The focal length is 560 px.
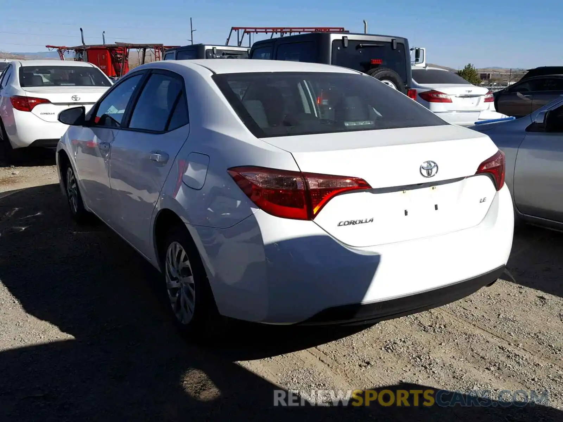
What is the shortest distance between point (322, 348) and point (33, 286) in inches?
91.4

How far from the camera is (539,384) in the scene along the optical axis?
2.82 meters

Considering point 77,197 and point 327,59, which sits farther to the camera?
point 327,59

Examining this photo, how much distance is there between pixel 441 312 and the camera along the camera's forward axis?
144 inches

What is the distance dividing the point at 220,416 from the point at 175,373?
0.47 meters

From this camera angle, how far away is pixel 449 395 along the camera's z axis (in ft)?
9.01

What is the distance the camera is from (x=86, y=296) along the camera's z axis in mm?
3996

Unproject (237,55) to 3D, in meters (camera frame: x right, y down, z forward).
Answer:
(-1.13, -4.00, 14.38)

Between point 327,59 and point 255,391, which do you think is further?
point 327,59

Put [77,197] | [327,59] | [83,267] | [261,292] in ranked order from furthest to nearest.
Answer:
[327,59], [77,197], [83,267], [261,292]

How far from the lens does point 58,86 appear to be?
867cm

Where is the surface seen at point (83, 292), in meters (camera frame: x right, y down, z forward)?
(-1.44, 0.60, 4.07)

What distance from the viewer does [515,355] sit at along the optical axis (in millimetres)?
3111

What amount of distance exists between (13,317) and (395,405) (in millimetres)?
2543

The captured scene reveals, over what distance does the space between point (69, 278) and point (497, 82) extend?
149ft

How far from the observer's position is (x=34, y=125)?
839 centimetres

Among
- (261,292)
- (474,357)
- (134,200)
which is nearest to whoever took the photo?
(261,292)

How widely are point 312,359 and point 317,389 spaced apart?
31 centimetres

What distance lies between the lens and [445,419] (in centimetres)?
257

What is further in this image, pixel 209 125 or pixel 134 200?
pixel 134 200

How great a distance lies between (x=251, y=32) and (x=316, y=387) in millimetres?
20657

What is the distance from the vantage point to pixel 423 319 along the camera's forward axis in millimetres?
3570

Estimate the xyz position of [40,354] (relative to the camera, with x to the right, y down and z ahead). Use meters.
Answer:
(-1.39, 0.82, 3.22)
